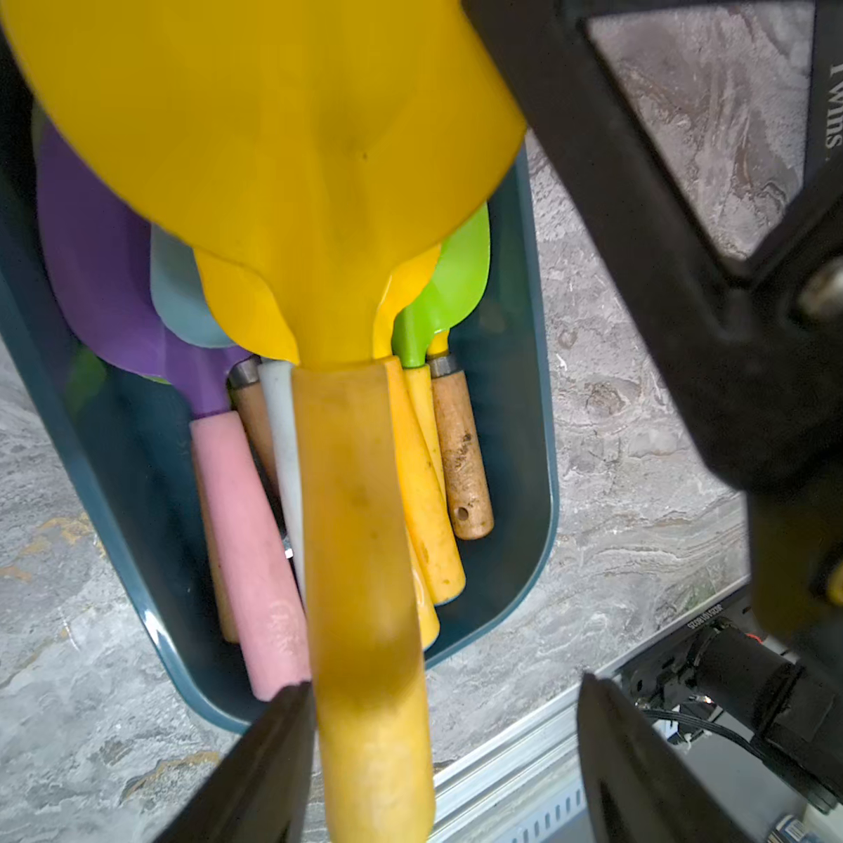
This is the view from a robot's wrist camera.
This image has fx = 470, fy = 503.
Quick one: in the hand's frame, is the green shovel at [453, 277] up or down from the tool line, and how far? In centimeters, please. up by 5 centimeters
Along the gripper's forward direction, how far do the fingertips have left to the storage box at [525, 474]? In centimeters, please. 13 centimeters
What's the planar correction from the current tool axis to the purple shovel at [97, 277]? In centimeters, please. left by 11 centimeters / up by 6 centimeters
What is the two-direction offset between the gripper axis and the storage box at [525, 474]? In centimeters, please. right by 4 centimeters / down by 3 centimeters
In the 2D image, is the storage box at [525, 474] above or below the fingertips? above
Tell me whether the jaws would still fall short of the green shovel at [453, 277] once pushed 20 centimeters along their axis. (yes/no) no
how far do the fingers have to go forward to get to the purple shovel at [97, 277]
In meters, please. 0.09 meters
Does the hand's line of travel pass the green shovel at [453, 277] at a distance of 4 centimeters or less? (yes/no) no
